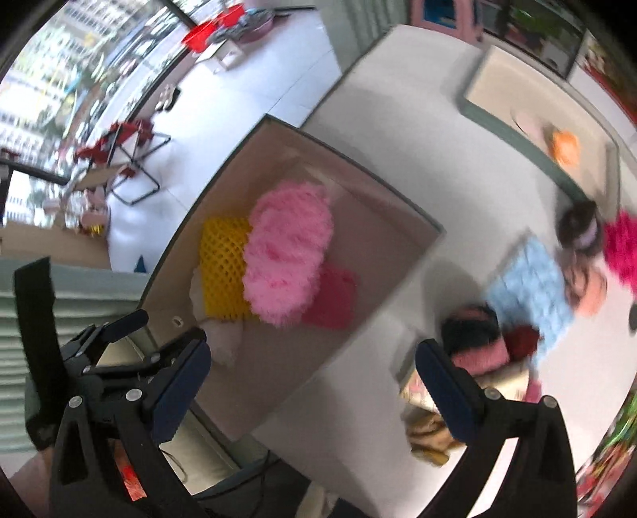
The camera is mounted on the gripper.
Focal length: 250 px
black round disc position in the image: no black round disc visible
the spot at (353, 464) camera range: 0.244 metres
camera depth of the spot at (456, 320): 0.196 metres
